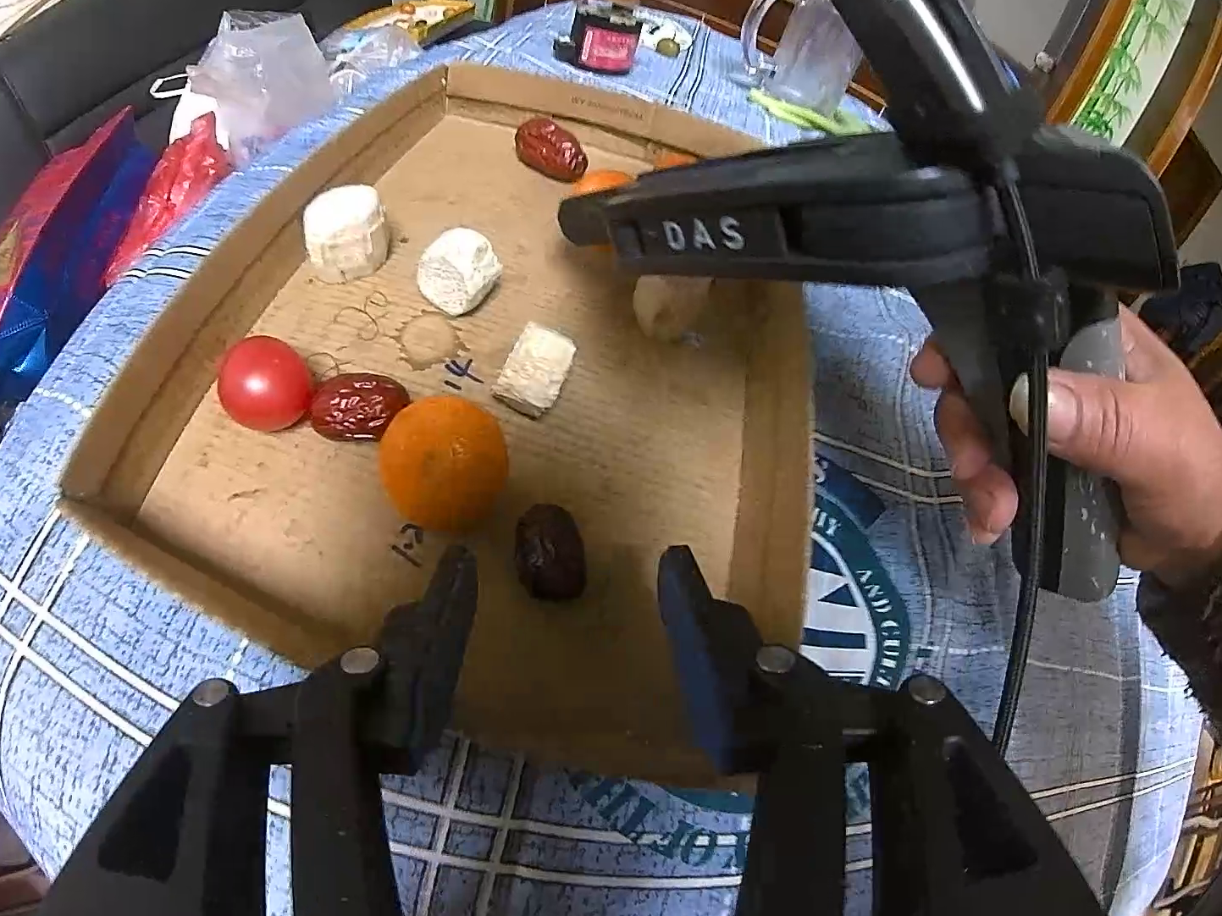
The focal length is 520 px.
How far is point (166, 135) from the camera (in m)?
0.565
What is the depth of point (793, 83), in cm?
37.9
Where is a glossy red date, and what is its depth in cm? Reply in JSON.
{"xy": [358, 405], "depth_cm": 14.2}
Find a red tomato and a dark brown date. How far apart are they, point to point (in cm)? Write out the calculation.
Red tomato: pixel (264, 382), depth ≈ 13.4 cm
Dark brown date: pixel (550, 549), depth ≈ 13.5 cm
Gap across the image ≈ 9.6 cm
Depth gap = 13.5 − 13.4 = 0.1 cm
Straight-line distance = √(gap across the image² + depth gap²) = √(9.6² + 0.1²) = 9.6 cm
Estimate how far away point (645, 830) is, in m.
0.112
